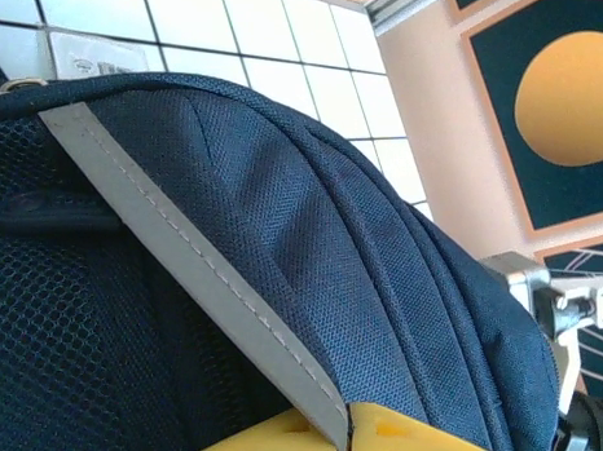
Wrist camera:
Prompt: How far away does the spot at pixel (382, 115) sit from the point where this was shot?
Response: Somewhere near 73.6 centimetres.

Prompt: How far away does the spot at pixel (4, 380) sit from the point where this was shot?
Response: Somewhere near 9.8 centimetres.

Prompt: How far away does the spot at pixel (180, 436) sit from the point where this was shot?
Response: Somewhere near 10.0 centimetres.

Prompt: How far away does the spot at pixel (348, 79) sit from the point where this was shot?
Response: Somewhere near 69.6 centimetres.

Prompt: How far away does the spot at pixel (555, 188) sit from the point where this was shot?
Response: Somewhere near 71.6 centimetres.

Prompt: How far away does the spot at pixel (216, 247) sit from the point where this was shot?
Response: Somewhere near 9.1 centimetres.

